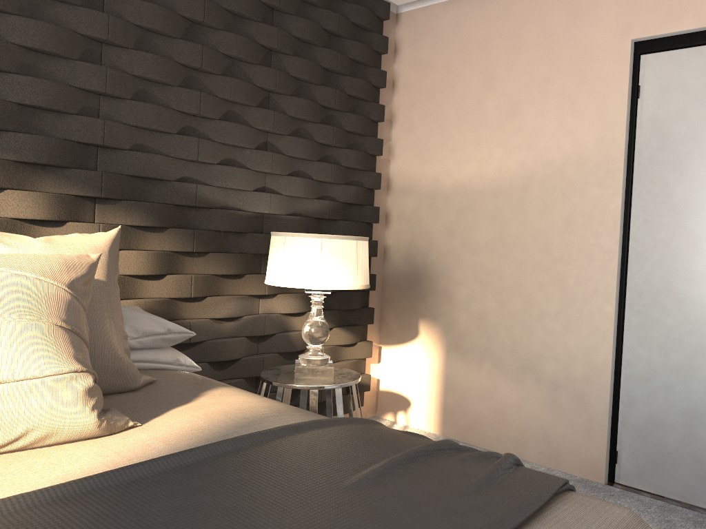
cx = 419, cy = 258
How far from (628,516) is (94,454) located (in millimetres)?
1086

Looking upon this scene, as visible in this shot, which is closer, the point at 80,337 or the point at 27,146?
the point at 80,337

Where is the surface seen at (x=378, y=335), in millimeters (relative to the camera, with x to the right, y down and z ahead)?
(-255, 482, 3777)

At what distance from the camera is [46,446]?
1.26 meters

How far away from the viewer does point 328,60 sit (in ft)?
10.5

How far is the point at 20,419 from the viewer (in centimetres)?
119

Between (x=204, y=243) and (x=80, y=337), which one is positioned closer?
(x=80, y=337)

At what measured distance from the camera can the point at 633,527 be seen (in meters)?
1.18

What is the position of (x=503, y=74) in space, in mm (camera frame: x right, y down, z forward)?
(451, -990, 3253)

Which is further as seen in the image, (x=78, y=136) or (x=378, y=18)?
(x=378, y=18)

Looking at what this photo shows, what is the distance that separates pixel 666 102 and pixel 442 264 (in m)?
1.43

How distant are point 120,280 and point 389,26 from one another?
2.22 metres

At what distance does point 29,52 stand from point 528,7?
2.28 metres

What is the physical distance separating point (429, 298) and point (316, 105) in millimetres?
1248

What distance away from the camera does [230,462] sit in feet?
3.86

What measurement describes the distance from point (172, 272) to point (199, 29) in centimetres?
107

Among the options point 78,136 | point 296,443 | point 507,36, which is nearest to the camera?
point 296,443

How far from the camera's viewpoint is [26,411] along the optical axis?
46.9 inches

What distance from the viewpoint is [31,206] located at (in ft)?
6.99

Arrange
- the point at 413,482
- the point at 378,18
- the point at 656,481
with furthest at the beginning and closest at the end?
the point at 378,18 > the point at 656,481 > the point at 413,482

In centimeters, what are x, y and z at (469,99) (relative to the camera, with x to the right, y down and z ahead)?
(28, -89, 339)

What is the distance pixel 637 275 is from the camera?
2.84 m

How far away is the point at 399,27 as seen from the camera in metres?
3.72
